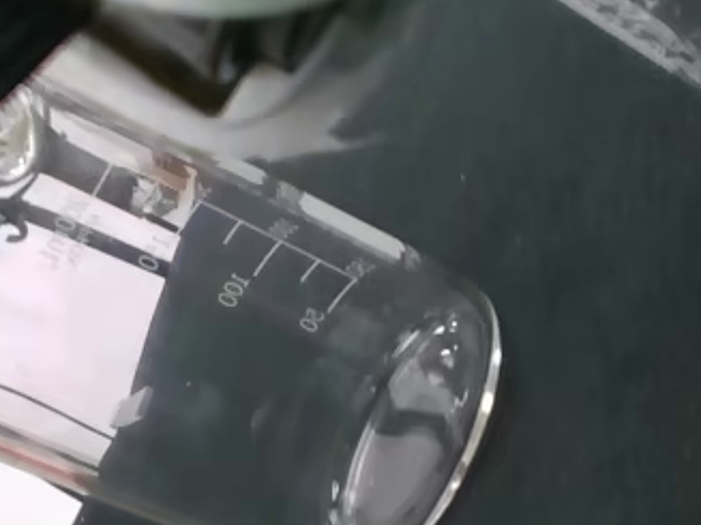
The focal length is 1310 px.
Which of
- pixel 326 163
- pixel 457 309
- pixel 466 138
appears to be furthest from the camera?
pixel 326 163

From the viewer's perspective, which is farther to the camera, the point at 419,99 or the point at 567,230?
the point at 419,99

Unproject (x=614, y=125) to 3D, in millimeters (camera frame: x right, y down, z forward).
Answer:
(47, -25, 234)

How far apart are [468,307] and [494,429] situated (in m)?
0.028

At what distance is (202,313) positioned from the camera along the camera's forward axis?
0.224 meters

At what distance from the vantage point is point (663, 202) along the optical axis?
0.204 meters

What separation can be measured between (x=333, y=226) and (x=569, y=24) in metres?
0.079

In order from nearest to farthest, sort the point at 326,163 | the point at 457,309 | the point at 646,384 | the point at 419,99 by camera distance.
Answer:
the point at 646,384 → the point at 457,309 → the point at 419,99 → the point at 326,163

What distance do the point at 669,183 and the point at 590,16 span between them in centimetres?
5.4

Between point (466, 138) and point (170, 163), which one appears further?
point (466, 138)

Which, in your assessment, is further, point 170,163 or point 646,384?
point 170,163

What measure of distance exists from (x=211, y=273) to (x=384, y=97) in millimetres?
174

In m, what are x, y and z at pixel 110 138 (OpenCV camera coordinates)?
(-0.036, -0.019, 0.206)

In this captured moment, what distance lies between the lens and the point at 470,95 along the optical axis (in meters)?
0.316

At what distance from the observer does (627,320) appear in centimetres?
19.7

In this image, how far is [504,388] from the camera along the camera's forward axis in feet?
0.735

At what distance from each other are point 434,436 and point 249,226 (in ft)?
0.163

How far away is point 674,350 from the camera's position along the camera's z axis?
0.181m

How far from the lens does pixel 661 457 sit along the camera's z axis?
17.1 cm

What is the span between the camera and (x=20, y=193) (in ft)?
0.654

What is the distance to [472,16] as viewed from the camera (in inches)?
13.53

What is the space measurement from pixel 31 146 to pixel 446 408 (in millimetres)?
85

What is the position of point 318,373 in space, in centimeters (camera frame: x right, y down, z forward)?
(-0.6, 2.0, 23.8)
